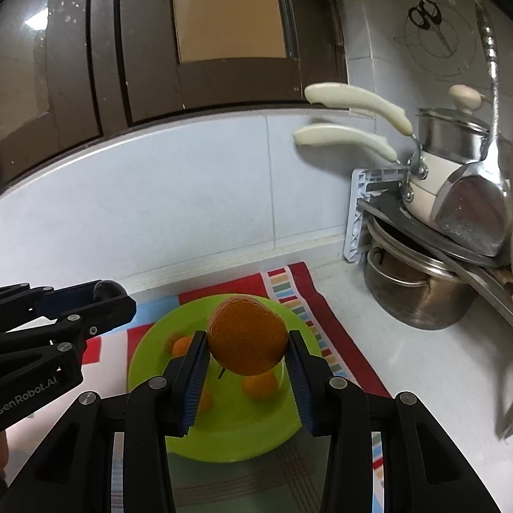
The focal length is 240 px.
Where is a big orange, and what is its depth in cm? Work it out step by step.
Pixel: (247, 336)
Edge pixels: (224, 368), (267, 306)
Size in the image = √((267 - 224)² + (368 - 306)²) = 75 px
Physical size ≈ 3.5 cm
Depth = focal length · physical size / size in the image = 240 · 3.5 / 75 = 11.2 cm
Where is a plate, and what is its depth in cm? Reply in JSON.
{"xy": [243, 441], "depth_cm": 18.5}
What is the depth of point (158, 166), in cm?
26.1
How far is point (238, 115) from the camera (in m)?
0.26
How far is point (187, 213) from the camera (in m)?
0.31
